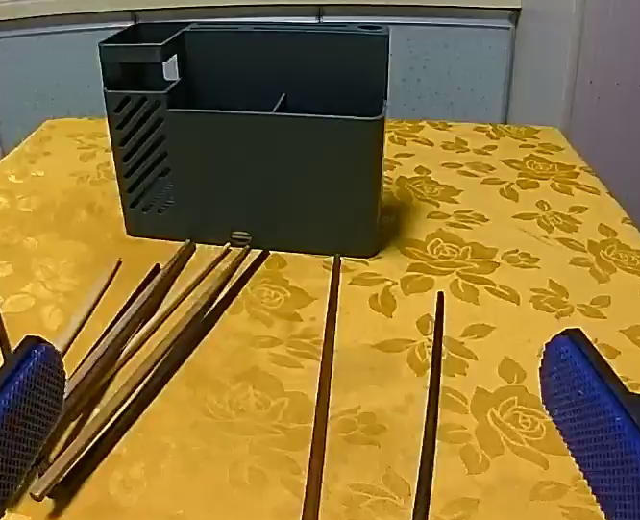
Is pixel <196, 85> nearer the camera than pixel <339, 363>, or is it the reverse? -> Pixel <339, 363>.
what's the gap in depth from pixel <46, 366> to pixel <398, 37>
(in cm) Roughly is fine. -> 97 centimeters.
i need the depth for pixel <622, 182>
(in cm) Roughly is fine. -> 93 centimeters.
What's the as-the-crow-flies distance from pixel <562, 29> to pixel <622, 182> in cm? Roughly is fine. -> 29 centimeters.
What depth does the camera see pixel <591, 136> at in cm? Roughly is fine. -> 89 centimeters.
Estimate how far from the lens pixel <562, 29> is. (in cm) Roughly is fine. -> 83 centimeters.
